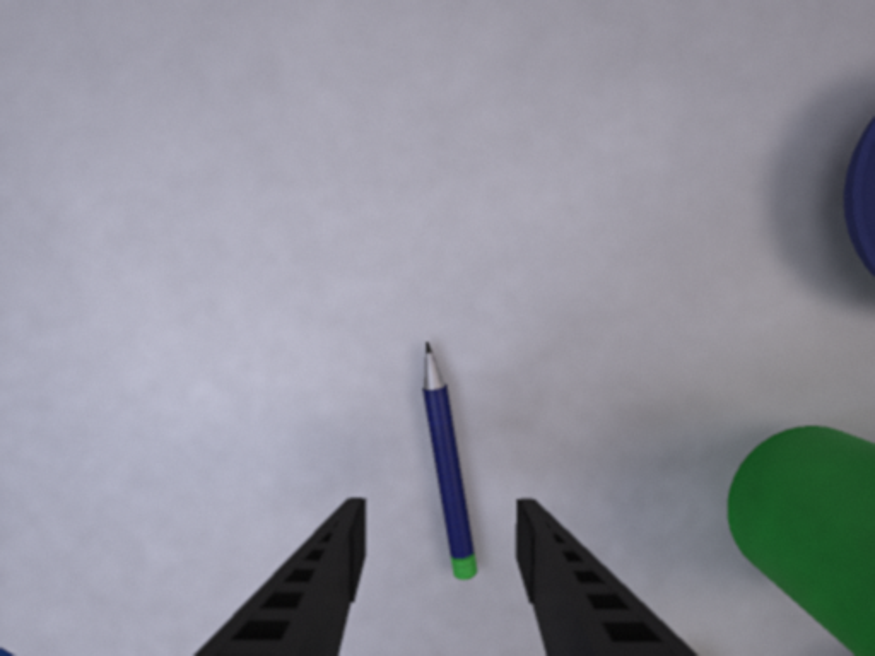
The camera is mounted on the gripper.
To center the surface at (146, 21) on the tool axis, the gripper moves 11.0 cm to the left and 17.0 cm up.
The in-plane displacement between the gripper axis and the surface at (482, 530) amounts to 1.8 cm to the right and 3.0 cm down.
In its own frame, the gripper should go toward the surface at (479, 185) by 1.6 cm to the right and 11.0 cm up.
